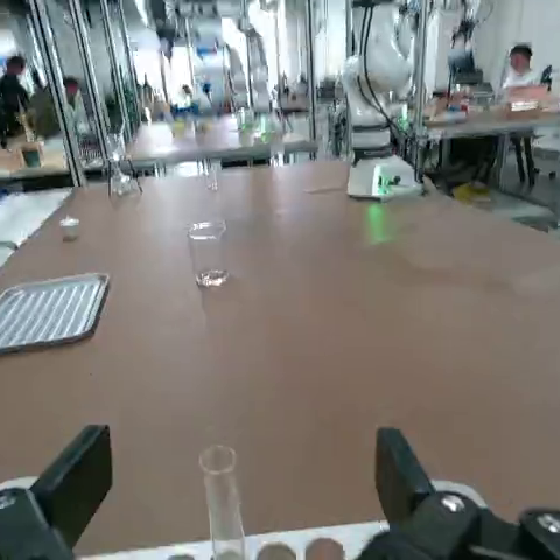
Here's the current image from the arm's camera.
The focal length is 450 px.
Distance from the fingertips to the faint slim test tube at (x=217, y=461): 95 millimetres.
